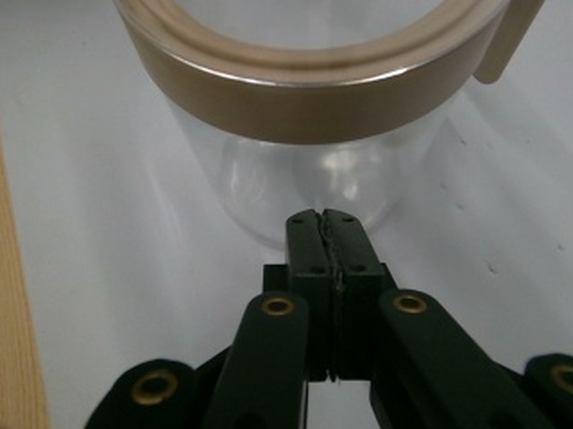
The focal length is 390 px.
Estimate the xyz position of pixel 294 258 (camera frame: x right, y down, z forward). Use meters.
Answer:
(0.002, 0.009, 0.082)

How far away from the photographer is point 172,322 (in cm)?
13.9

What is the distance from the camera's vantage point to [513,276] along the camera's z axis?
139mm

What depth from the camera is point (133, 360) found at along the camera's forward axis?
0.442ft

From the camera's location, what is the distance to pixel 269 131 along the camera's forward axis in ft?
0.236

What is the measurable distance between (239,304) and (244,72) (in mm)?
96

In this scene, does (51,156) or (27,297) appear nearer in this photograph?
(27,297)

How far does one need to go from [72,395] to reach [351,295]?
11.2cm

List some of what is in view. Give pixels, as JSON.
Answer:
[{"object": "jar", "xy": [314, 152]}]

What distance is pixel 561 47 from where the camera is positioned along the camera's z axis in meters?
0.175

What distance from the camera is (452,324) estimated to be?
0.208ft

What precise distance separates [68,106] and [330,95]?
0.157 m

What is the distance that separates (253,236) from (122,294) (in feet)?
0.172

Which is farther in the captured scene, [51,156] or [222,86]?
[51,156]

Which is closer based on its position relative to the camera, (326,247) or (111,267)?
(326,247)

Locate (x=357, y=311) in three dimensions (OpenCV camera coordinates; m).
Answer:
(0.014, 0.019, 0.075)

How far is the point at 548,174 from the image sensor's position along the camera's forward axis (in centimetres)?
15.3

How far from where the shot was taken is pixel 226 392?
0.051 metres
